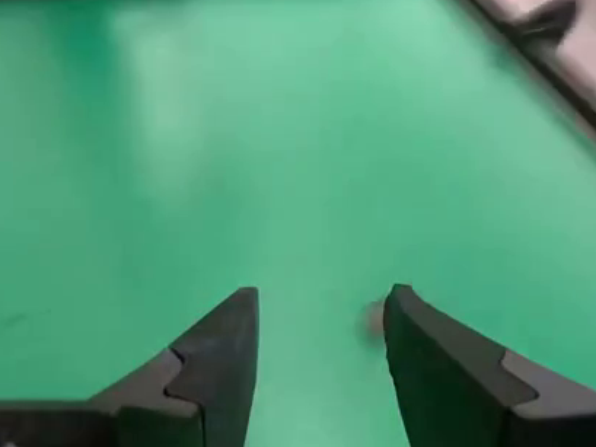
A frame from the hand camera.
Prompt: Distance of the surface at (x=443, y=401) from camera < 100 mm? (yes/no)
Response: yes

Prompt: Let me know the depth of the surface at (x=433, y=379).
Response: approximately 77 mm

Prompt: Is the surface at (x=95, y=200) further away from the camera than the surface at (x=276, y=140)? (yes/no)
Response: no

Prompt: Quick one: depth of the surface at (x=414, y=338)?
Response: approximately 84 mm

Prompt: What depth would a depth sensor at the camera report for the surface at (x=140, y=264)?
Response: approximately 256 mm

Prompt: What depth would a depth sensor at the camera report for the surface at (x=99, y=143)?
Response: approximately 312 mm

